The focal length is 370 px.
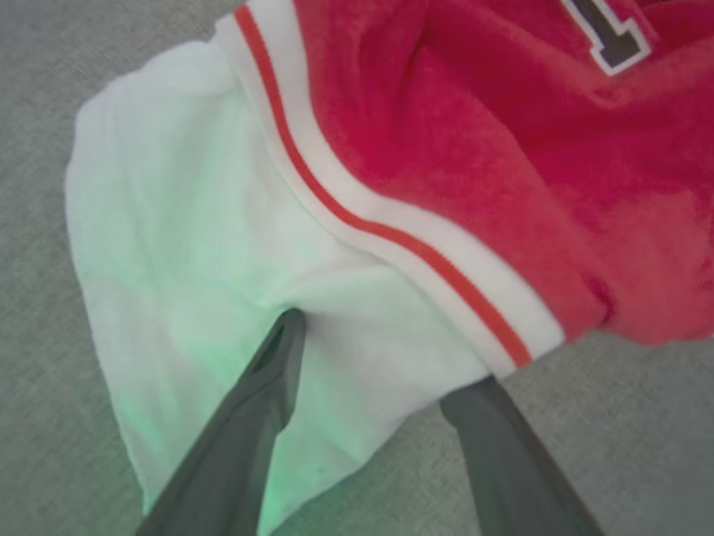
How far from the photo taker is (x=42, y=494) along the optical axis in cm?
11.5

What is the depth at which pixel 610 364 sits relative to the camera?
0.415 ft

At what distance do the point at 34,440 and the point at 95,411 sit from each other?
0.022 m

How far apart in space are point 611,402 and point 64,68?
238mm

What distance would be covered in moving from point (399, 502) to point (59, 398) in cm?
11.4

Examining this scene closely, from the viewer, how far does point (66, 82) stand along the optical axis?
13.7 centimetres

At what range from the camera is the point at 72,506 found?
4.52 inches

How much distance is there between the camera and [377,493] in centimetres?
11.8

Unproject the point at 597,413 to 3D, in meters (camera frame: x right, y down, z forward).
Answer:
(0.084, 0.051, 0.125)

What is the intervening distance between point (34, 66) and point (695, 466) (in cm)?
29.3

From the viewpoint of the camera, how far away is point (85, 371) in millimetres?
120

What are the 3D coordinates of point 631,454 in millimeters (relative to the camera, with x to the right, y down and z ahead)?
(97, 67, 125)

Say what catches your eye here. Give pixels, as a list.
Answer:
- garment [491, 149]

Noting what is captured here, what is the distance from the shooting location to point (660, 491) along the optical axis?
125 millimetres

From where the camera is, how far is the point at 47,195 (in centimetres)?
13.0
